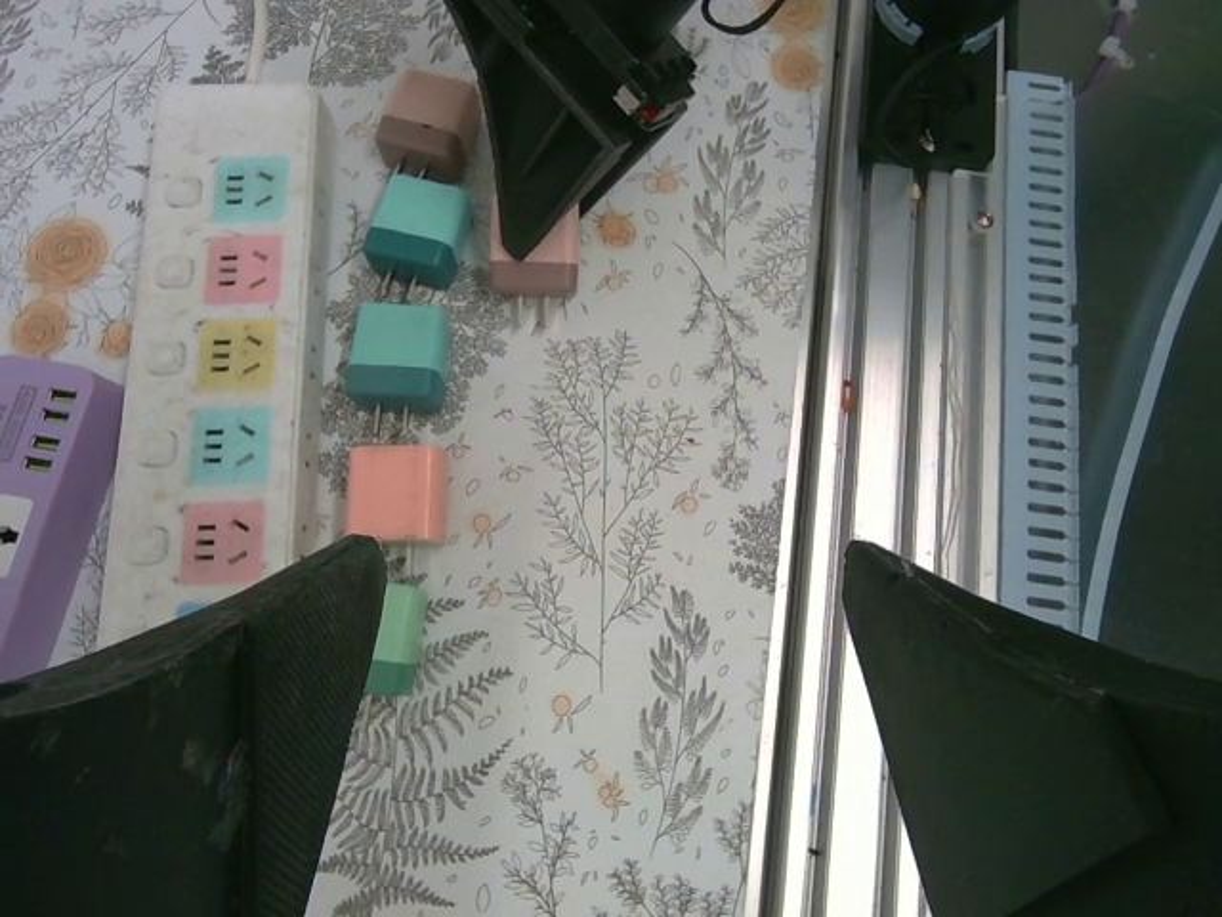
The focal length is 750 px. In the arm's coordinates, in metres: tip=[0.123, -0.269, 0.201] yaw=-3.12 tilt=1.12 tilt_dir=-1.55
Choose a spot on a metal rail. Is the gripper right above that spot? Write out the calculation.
Metal rail: pixel (917, 480)
Spot straight below the gripper: (609, 610)
Gap right in the image: about 0.147 m
Gap up in the image: about 0.063 m
Image right, in the arm's axes = (cos(yaw), sin(yaw)) = (cos(-3.12), sin(-3.12)) = (-1.000, -0.022)
Image up, in the arm's axes = (-sin(yaw), cos(yaw)) = (0.022, -1.000)
Move = gap right * image right + gap up * image up = 0.147 * (-1.000, -0.022) + 0.063 * (0.022, -1.000) = (-0.146, -0.066) m
Target = tip + move = (0.123, -0.269) + (-0.146, -0.066) = (-0.023, -0.335) m
Length of the move = sqrt((-0.146)^2 + (-0.066)^2) = 0.160 m
Lined up (within 0.02 m)? 0.160 >= 0.02, so no
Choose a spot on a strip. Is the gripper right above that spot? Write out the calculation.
Strip: pixel (220, 344)
Spot straight below the gripper: (609, 610)
Gap right in the image: about -0.175 m
Gap up in the image: about 0.113 m
Image right, in the arm's axes = (cos(yaw), sin(yaw)) = (cos(-3.12), sin(-3.12)) = (-1.000, -0.022)
Image up, in the arm's axes = (-sin(yaw), cos(yaw)) = (0.022, -1.000)
Move = gap right * image right + gap up * image up = -0.175 * (-1.000, -0.022) + 0.113 * (0.022, -1.000) = (0.177, -0.109) m
Target = tip + move = (0.123, -0.269) + (0.177, -0.109) = (0.300, -0.378) m
Length of the move = sqrt(0.177^2 + (-0.109)^2) = 0.208 m
Lined up (within 0.02 m)? 0.208 >= 0.02, so no
